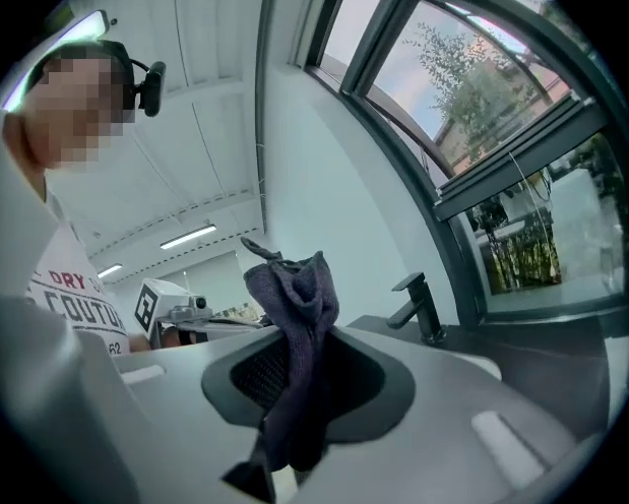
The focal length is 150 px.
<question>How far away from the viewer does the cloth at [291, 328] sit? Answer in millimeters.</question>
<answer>86 millimeters</answer>
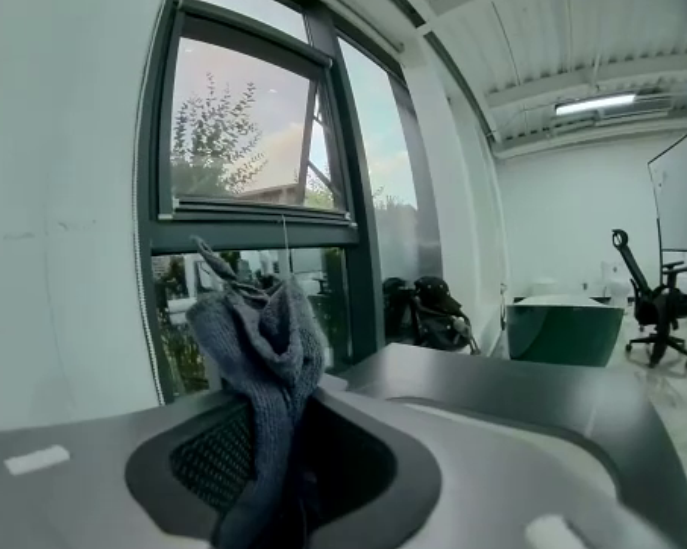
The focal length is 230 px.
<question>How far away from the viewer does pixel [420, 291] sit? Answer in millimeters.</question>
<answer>1359 millimeters</answer>
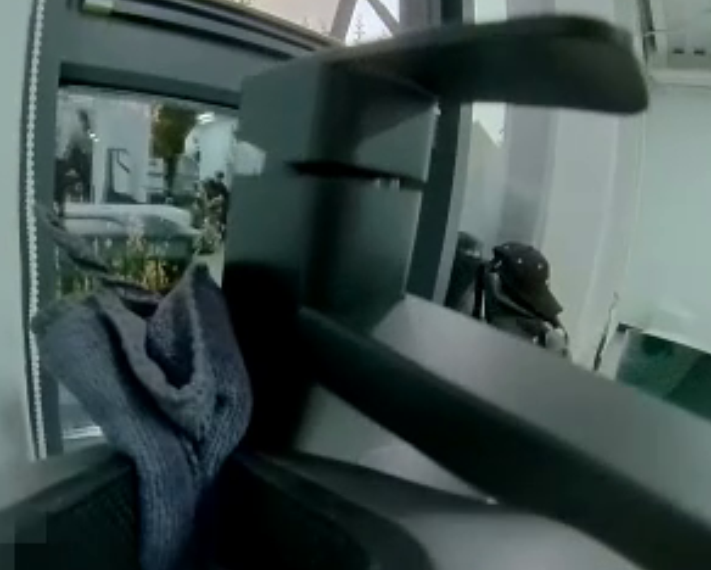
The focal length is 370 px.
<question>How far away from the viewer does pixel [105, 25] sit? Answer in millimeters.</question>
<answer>276 millimeters</answer>
